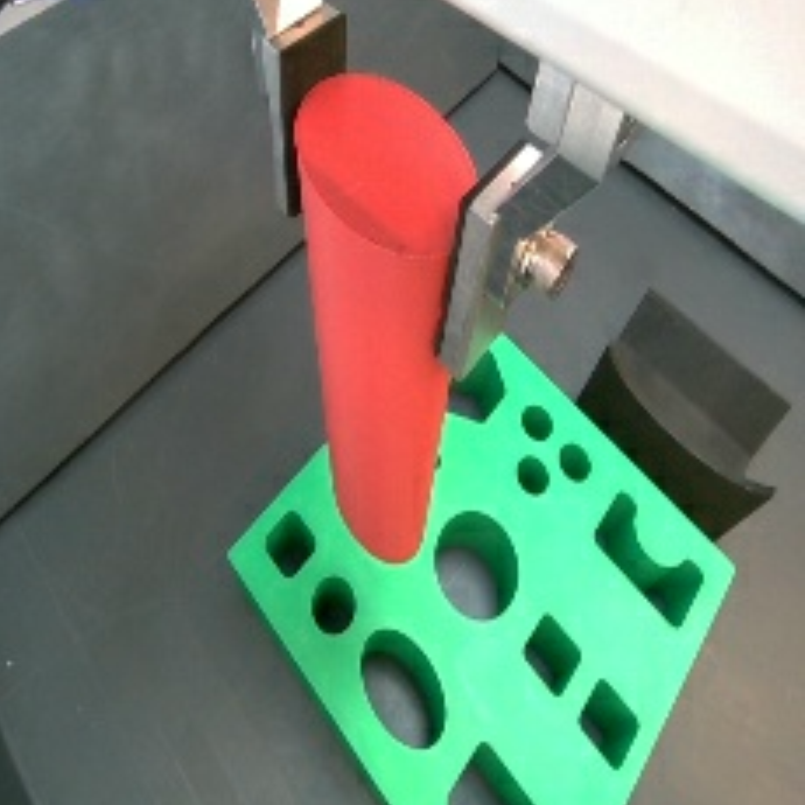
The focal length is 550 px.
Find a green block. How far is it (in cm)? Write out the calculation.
Pixel: (561, 698)
Edge pixels: (353, 746), (633, 467)
Size in pixels = √((633 − 353)² + (746 − 467)²) = 395 px
Physical size ≈ 22.8 cm
Distance = focal length × physical size ÷ size in pixels = 550 × 22.8 ÷ 395 = 31.7 cm
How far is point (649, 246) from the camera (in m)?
0.52
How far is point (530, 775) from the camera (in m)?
0.29
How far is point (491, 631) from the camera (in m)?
0.32
